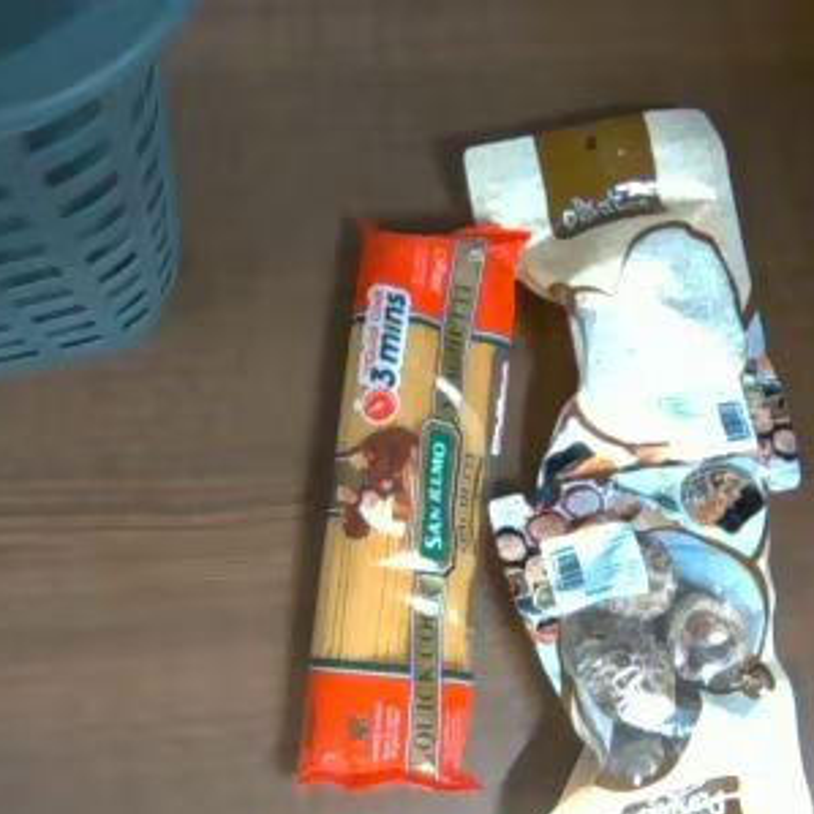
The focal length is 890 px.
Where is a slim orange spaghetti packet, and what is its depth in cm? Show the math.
Position in the image: (431, 336)
Edge pixels: (386, 783), (437, 238)
Size in pixels = √((437 − 386)² + (783 − 238)²) = 547 px
True size ≈ 27.9 cm
Distance from the camera = focal length × true size / size in pixels = 890 × 27.9 / 547 = 45.4 cm
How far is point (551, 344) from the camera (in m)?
0.50
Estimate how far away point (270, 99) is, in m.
0.52
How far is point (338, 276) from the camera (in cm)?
50.5
